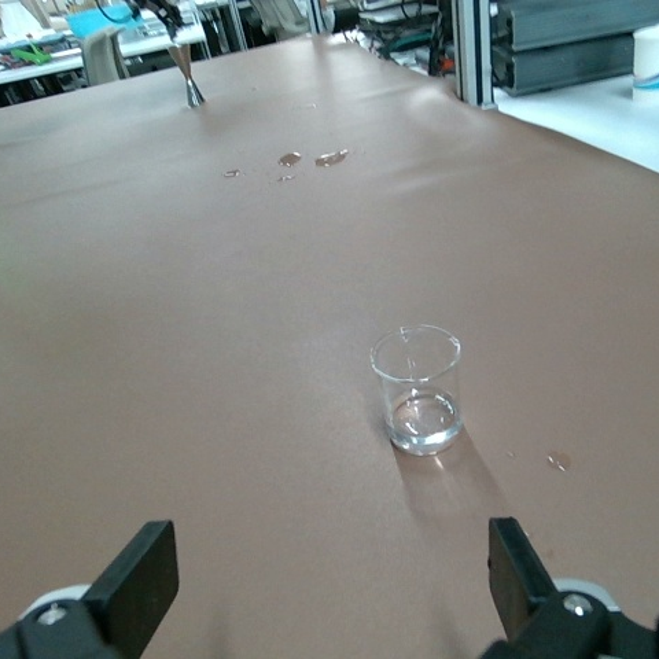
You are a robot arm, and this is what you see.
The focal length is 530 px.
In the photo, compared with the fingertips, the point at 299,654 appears lower.
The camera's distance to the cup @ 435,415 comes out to 289 millimetres.
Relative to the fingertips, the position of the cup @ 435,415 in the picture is higher.
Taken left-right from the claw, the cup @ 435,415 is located 48 millimetres right.
